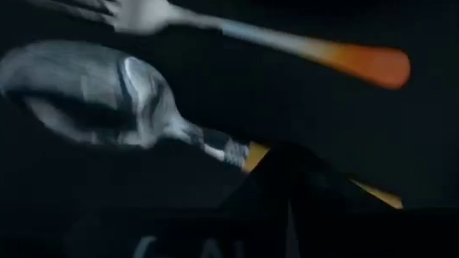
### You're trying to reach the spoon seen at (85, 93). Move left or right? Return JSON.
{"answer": "left"}

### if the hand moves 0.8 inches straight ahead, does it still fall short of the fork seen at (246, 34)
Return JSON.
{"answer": true}

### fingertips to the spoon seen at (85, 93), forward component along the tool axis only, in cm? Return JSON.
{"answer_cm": 1.7}

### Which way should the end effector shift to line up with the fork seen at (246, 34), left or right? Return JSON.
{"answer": "left"}

